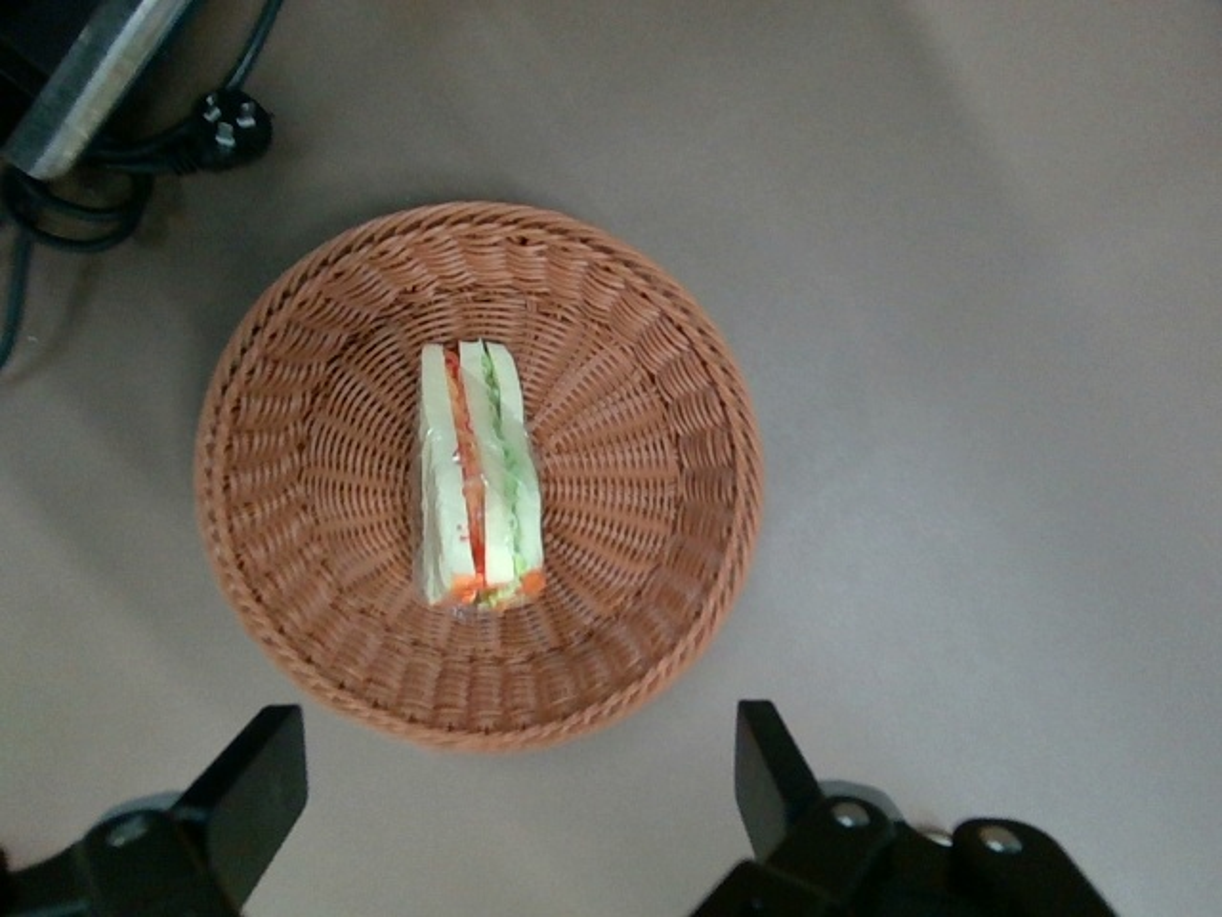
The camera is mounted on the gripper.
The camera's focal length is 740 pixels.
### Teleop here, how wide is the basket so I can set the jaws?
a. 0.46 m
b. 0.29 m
b

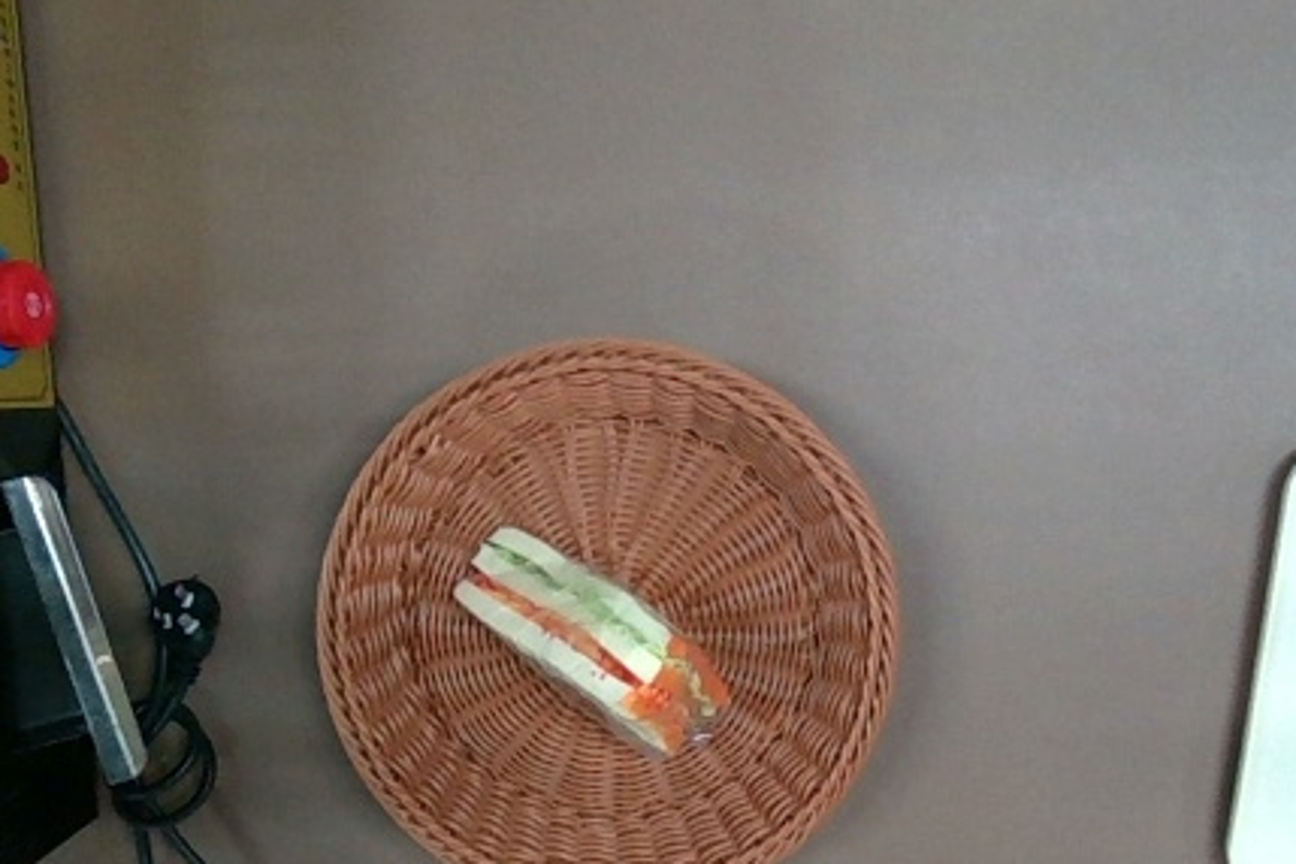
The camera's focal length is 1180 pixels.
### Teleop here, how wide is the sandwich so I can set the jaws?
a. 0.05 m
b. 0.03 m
a

